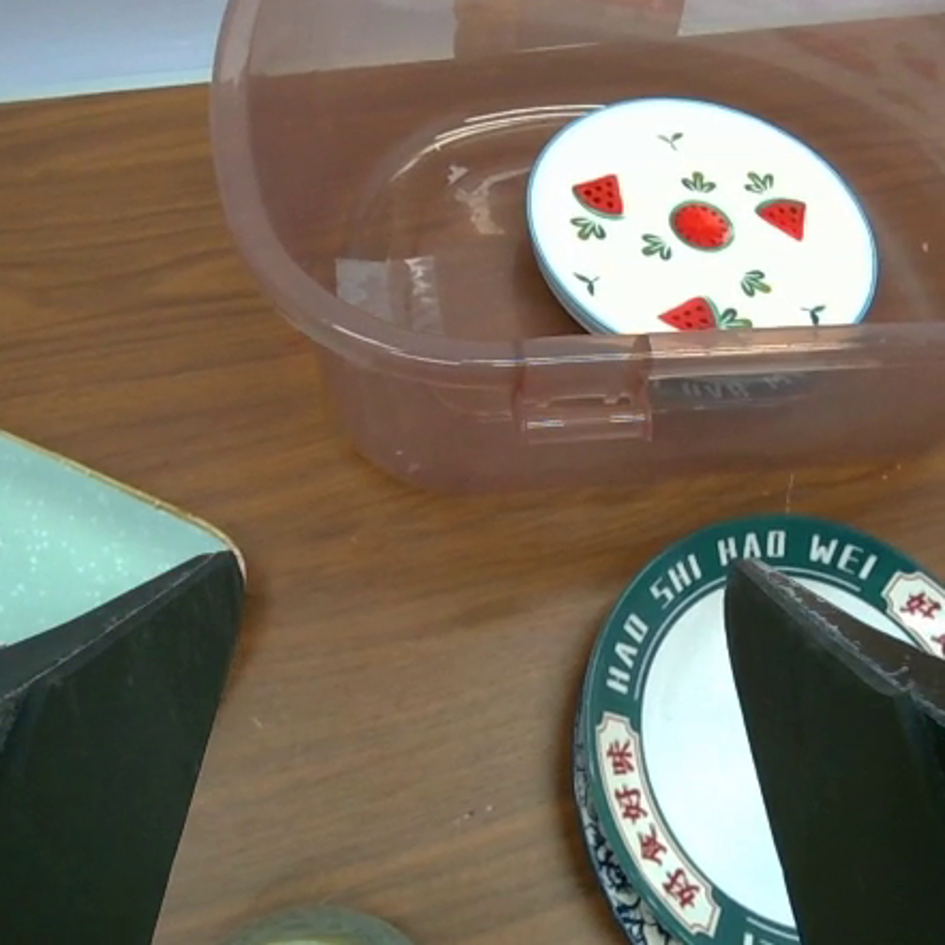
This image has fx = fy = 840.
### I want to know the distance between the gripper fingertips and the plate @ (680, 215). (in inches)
Approximately 15.5 inches.

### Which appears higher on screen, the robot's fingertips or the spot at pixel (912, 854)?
The robot's fingertips.

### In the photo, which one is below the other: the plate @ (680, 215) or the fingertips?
The fingertips.

